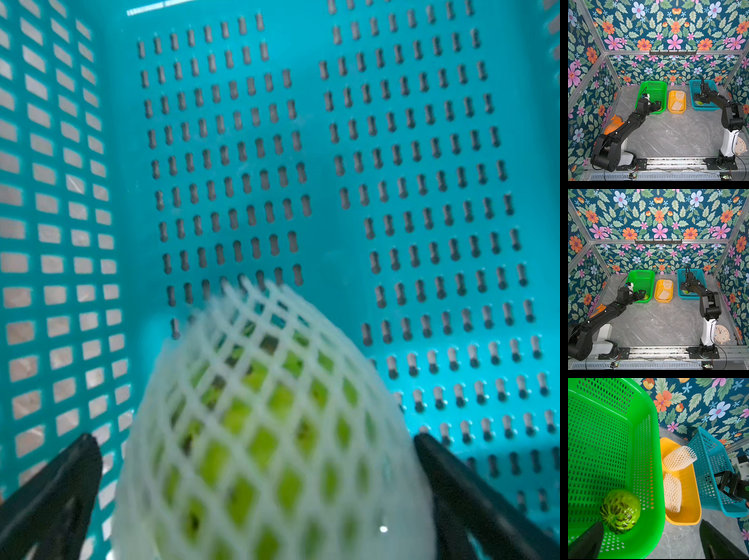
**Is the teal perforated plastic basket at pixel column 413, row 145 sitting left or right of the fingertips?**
Right, I think.

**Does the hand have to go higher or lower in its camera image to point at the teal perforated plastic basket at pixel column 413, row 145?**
Shift up.

